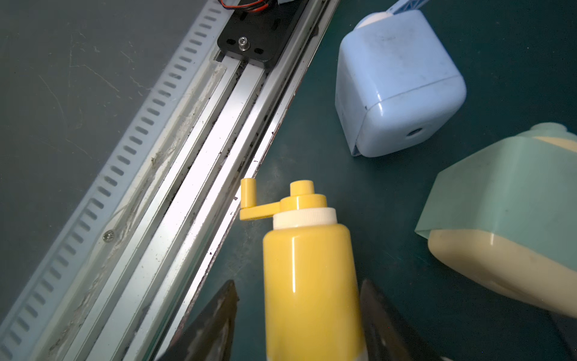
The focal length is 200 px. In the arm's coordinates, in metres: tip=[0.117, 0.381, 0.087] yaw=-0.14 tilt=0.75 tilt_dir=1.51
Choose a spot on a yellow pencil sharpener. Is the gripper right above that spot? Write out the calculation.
Yellow pencil sharpener: at (310, 315)
Spot straight below the gripper: (294, 292)
Gap right in the image ≈ 0.007 m
Gap up in the image ≈ -0.006 m
Image right, in the arm's axes = (cos(yaw), sin(yaw)) = (cos(-0.14), sin(-0.14)) = (0.990, -0.140)
Image up, in the arm's axes = (-sin(yaw), cos(yaw)) = (0.140, 0.990)
Move = gap right × image right + gap up × image up = 0.007 × (0.990, -0.140) + (-0.006) × (0.140, 0.990) = (0.006, -0.007) m
Target = tip + move = (0.117, 0.381) + (0.006, -0.007) = (0.123, 0.374) m
Distance to move = √(0.006² + (-0.007)²) = 0.009 m
Lined up (within 0.02 m)? 0.009 < 0.02, so yes
